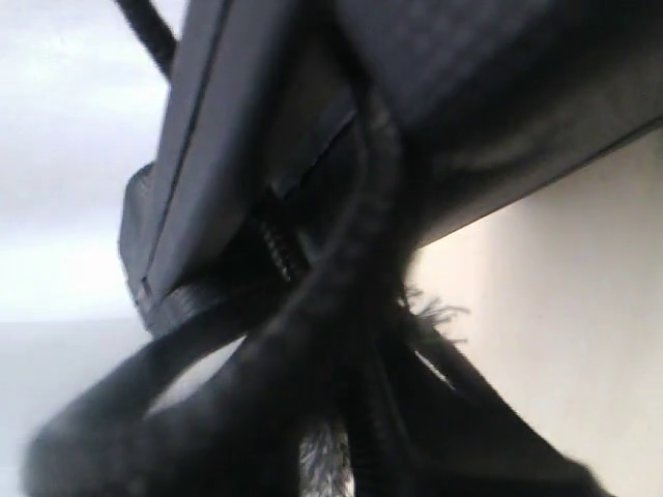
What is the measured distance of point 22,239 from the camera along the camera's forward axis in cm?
36.5

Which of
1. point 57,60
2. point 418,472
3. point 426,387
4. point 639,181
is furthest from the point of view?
point 57,60

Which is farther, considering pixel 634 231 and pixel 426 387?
pixel 634 231

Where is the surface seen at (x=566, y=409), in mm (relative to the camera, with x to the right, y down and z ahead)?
(130, 101, 282)

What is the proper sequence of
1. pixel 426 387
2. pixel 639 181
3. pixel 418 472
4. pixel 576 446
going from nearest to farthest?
pixel 418 472, pixel 426 387, pixel 639 181, pixel 576 446

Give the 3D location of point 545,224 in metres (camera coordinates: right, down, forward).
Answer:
(0.121, -0.001, 0.287)

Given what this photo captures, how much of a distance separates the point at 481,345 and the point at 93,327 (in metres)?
0.293

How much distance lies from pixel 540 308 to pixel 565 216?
0.185 feet

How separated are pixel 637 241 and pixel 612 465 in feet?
0.374

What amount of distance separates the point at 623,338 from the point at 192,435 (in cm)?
24.4

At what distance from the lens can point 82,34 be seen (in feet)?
1.143

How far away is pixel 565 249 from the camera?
27.6cm

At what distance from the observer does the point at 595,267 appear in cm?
25.9

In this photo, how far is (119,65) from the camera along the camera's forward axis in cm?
36.3

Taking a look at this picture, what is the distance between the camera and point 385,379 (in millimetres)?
81

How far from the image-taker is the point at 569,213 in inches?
10.68

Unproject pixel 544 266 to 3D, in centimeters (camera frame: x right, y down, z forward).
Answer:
(12.1, 2.3, 29.0)

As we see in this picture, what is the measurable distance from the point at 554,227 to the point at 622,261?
43 mm

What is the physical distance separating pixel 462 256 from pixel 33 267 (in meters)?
0.308

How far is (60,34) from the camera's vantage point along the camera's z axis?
343mm

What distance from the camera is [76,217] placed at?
376 mm

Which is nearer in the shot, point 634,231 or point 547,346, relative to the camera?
point 634,231

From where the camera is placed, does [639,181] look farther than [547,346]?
No
